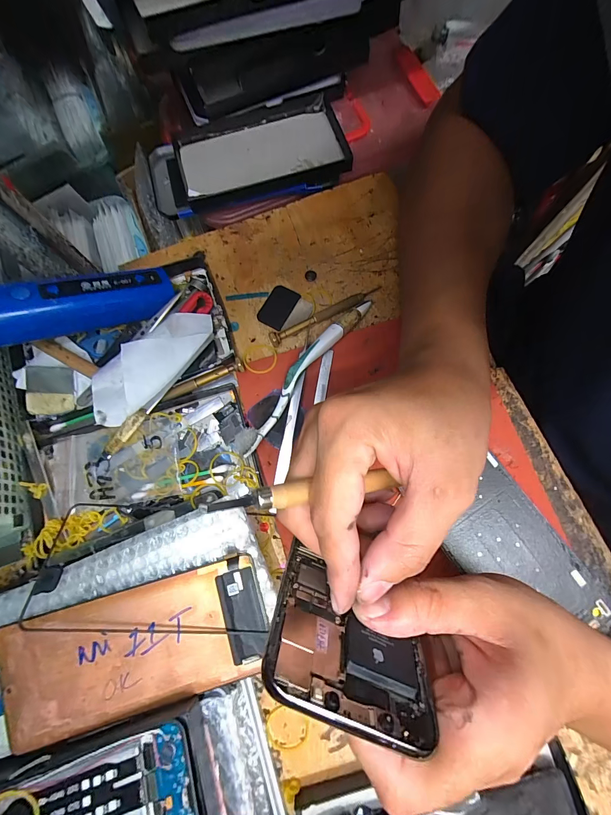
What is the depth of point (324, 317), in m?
0.284
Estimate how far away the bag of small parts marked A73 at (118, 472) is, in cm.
25.6
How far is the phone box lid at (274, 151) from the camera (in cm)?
34.1
